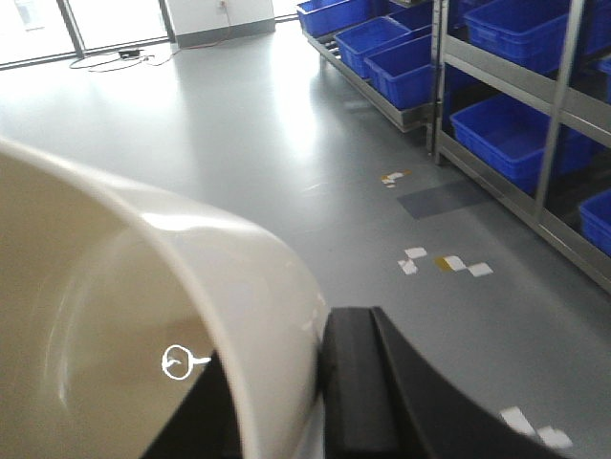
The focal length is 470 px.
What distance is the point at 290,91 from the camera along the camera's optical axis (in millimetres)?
2919

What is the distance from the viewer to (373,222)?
70.79 inches

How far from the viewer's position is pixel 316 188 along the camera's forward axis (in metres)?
2.03

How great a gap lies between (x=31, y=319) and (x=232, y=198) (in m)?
1.91

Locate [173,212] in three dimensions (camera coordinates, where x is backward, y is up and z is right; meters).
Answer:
(-0.096, 0.003, -0.027)

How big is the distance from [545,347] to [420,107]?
1.12m

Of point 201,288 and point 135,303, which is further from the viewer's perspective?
point 135,303

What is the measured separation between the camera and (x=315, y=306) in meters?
0.12

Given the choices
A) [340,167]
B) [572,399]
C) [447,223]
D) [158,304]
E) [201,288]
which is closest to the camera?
[201,288]

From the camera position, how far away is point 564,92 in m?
1.23

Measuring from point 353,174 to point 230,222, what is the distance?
199.1 cm

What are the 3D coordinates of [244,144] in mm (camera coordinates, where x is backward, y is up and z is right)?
(-2434, 440, -317)

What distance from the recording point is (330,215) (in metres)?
1.86

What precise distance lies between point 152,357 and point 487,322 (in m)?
1.35

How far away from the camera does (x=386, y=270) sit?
158.5cm

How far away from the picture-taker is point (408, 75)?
194.9cm

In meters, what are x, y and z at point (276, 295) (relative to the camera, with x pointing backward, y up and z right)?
(-0.100, -0.014, -0.006)

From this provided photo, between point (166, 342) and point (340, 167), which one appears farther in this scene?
point (340, 167)

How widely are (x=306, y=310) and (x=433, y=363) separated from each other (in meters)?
1.28

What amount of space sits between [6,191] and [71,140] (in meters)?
2.94

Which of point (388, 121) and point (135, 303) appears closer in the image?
point (135, 303)

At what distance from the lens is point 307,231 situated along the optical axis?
1.80 metres

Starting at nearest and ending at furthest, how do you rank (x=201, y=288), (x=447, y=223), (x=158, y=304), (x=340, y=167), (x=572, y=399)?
(x=201, y=288)
(x=158, y=304)
(x=572, y=399)
(x=447, y=223)
(x=340, y=167)
